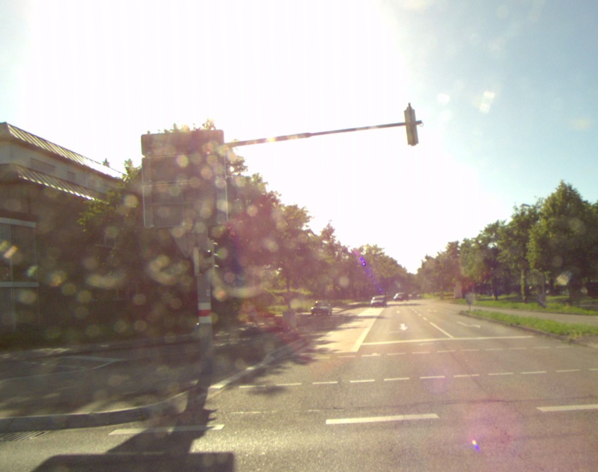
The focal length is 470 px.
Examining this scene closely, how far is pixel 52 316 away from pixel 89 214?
6972 mm

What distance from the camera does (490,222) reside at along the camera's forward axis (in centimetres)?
5424

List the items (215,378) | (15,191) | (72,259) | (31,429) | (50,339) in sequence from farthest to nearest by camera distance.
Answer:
1. (72,259)
2. (15,191)
3. (50,339)
4. (215,378)
5. (31,429)

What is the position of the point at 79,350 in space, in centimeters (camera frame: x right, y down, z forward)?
(-826, 458, 1997)

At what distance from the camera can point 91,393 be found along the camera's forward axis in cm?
1024

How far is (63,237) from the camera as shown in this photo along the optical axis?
3221 cm

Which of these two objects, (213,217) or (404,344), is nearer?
(213,217)

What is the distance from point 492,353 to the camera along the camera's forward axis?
12.2 m

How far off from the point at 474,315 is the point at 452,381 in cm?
2202

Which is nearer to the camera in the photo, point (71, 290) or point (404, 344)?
point (404, 344)

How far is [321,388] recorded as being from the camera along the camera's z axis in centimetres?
899

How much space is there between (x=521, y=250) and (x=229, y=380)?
124ft

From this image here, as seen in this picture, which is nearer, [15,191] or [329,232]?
[15,191]

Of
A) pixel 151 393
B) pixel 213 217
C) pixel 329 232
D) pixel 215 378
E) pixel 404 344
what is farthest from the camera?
pixel 329 232

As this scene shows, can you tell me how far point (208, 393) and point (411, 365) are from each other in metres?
5.03

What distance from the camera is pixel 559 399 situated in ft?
22.2

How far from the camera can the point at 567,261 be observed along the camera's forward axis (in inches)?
1233

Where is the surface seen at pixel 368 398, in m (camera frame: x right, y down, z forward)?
(1.25, 2.81, 7.86)

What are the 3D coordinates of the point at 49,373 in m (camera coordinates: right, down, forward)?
(-6.73, 3.92, 14.36)

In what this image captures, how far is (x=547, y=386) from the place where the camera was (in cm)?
768

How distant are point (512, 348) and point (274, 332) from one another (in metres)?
16.2

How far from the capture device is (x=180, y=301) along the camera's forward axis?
31497 mm

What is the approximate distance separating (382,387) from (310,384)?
1.61 metres
